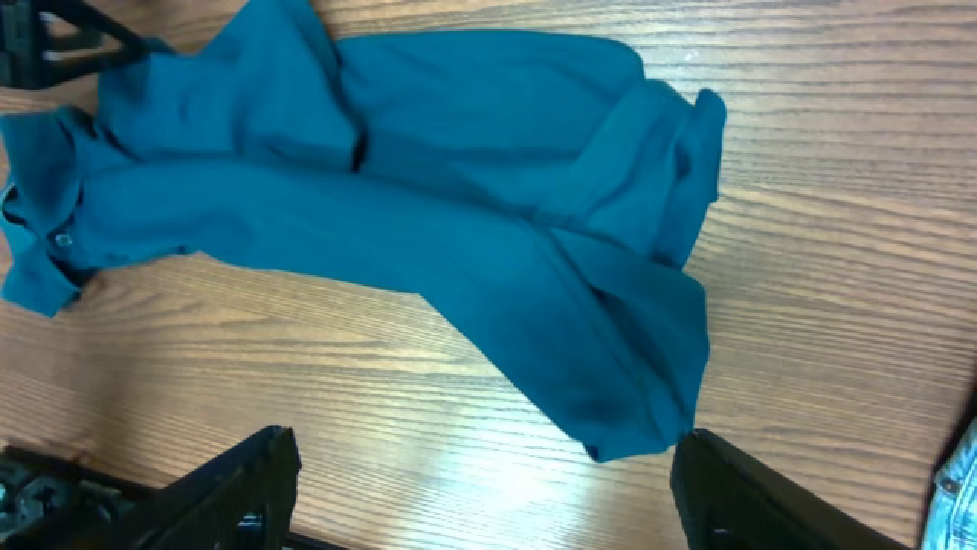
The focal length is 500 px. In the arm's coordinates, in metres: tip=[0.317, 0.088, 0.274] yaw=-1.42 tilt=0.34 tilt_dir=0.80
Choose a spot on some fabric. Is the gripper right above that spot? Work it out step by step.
Fabric: at (463, 167)
Where the gripper would land: (562, 266)
Gap right in the image ≈ -0.077 m
Gap up in the image ≈ 0.068 m
Image right, in the arm's axes = (cos(yaw), sin(yaw)) = (cos(-1.42), sin(-1.42)) = (0.150, -0.989)
Image up, in the arm's axes = (-sin(yaw), cos(yaw)) = (0.989, 0.150)
Move = gap right * image right + gap up * image up = -0.077 * (0.150, -0.989) + 0.068 * (0.989, 0.150) = (0.056, 0.086) m
New position = tip + move = (0.317, 0.088) + (0.056, 0.086) = (0.373, 0.174) m
Distance to move = sqrt(0.056^2 + 0.086^2) = 0.103 m
Lined up (within 0.02 m)? 0.103 >= 0.02, so no
